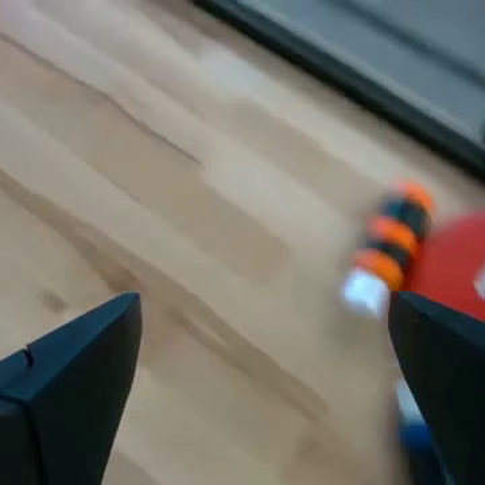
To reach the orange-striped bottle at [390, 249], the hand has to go right.
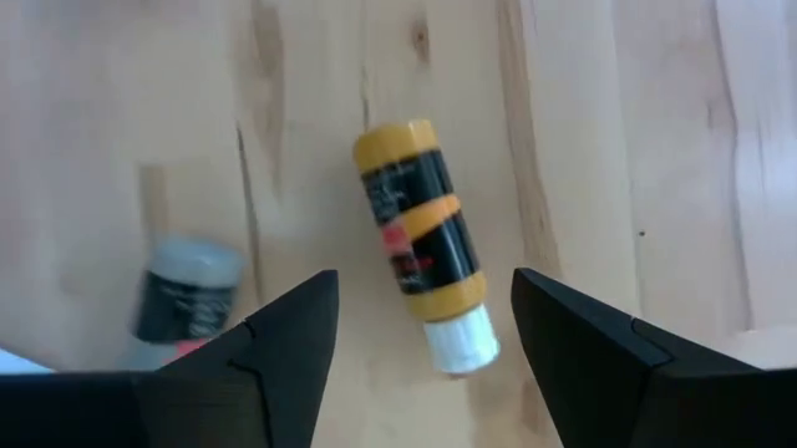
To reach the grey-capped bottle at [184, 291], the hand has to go left.
